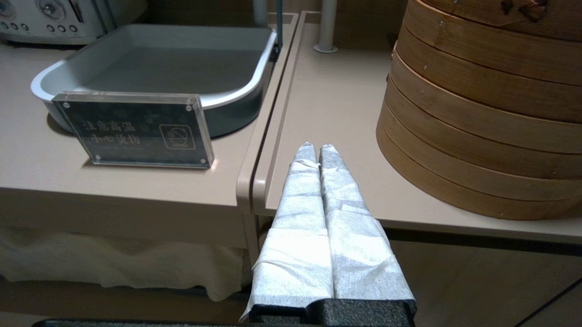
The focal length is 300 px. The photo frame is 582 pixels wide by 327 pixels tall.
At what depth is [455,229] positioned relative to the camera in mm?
264

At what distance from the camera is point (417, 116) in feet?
0.86

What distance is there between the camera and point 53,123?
14.64 inches

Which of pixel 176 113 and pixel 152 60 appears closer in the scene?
pixel 176 113

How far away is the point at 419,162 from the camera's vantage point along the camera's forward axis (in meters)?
0.28

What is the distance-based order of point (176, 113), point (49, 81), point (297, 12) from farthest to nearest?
point (297, 12) → point (49, 81) → point (176, 113)

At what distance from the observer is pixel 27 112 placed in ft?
1.27

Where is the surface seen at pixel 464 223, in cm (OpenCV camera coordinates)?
(16.0, 5.2, 27.1)

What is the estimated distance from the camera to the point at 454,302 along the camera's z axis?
364 mm

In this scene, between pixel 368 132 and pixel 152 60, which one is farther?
pixel 152 60

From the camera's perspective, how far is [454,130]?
0.24 meters

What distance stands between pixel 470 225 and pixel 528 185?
0.188ft

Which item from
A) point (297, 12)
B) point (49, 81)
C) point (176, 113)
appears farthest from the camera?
point (297, 12)

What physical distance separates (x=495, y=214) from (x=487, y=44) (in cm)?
15.3

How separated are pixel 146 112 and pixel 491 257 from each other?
0.36 meters

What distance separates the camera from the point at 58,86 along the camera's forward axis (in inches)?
15.61

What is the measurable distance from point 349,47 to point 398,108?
278mm

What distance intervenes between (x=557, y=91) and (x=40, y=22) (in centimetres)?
73.2

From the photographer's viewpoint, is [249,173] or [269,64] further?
[269,64]

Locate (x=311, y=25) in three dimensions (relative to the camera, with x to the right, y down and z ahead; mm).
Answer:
(39, -286, 591)

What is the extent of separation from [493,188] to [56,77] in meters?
0.53

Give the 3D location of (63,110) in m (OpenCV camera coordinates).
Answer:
(-0.214, -0.054, 0.274)

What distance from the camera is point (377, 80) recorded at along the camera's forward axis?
1.449ft
